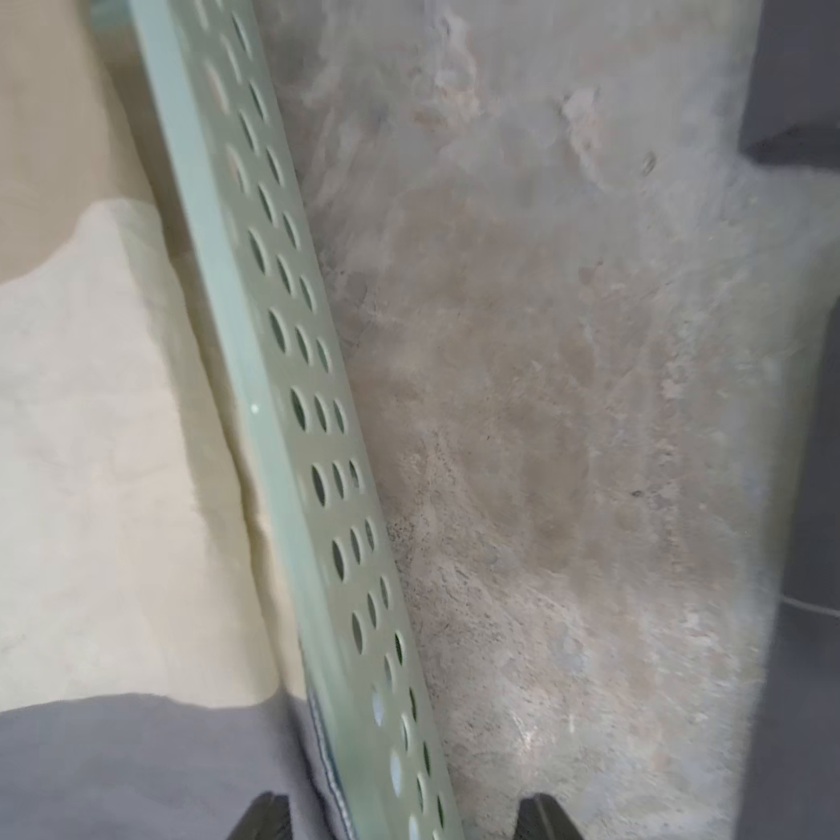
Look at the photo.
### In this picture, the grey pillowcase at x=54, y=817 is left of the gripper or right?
left

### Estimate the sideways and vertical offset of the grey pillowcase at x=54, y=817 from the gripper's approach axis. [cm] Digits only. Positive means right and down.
(-10.8, 6.6)

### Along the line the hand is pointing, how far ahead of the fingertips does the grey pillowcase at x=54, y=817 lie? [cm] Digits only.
4.2

